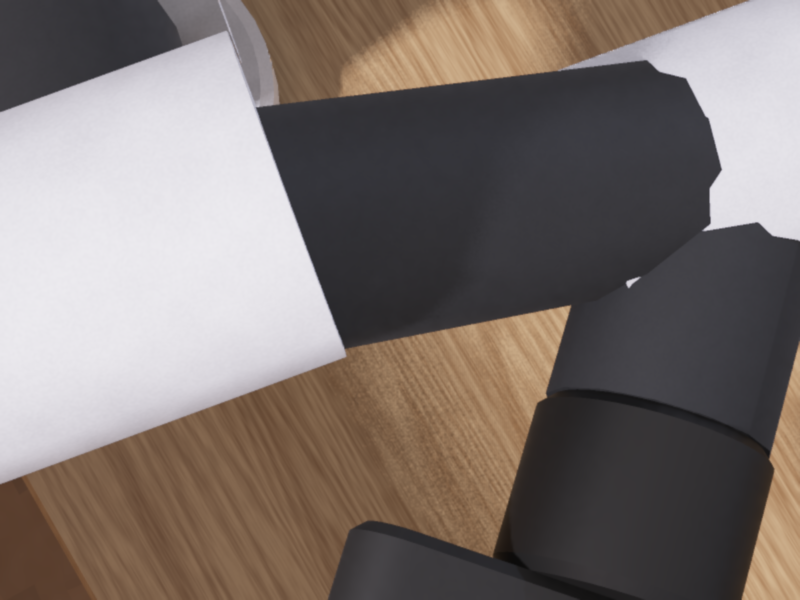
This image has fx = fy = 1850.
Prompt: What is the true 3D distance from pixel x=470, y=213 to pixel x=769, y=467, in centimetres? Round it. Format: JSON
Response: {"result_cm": 10}

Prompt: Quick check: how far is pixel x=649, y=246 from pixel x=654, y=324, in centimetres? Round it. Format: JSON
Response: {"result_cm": 2}

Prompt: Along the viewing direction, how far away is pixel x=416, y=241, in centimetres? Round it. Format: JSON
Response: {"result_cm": 39}

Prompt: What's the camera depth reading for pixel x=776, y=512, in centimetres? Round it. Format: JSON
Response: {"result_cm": 61}

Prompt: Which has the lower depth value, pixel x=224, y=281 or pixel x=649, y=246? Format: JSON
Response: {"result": "pixel x=224, y=281"}

